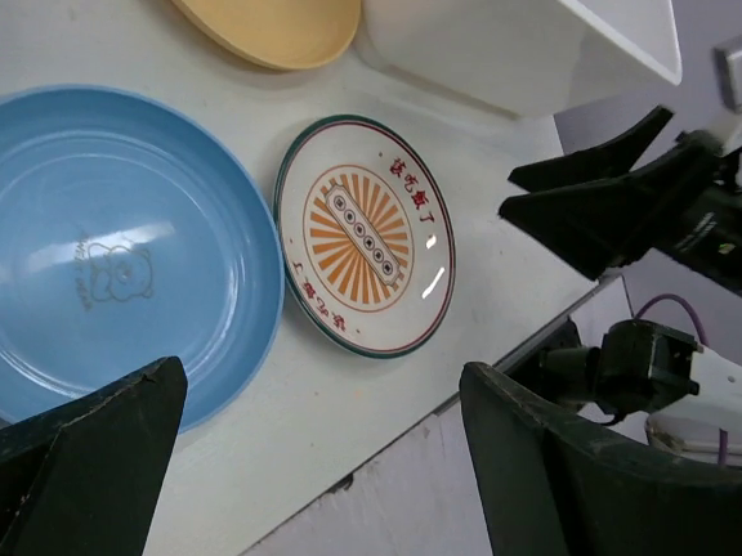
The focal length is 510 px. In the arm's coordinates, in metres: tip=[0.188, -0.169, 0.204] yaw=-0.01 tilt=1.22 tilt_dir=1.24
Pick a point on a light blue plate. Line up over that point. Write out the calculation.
Light blue plate: at (106, 238)
Going straight down, the gripper lands at: (117, 394)
Error right in the picture ≈ -0.016 m
Error up in the picture ≈ 0.089 m
Picture right, in the arm's axes = (cos(yaw), sin(yaw)) = (cos(-0.01), sin(-0.01)) = (1.000, -0.010)
Picture up, in the arm's axes = (-sin(yaw), cos(yaw)) = (0.010, 1.000)
Move = error right * picture right + error up * picture up = -0.016 * (1.000, -0.010) + 0.089 * (0.010, 1.000) = (-0.015, 0.089) m
New position = tip + move = (0.188, -0.169) + (-0.015, 0.089) = (0.173, -0.080) m
Distance to move = sqrt((-0.015)^2 + 0.089^2) = 0.090 m
Lined up before the move (within 0.02 m)? 0.090 >= 0.02, so no
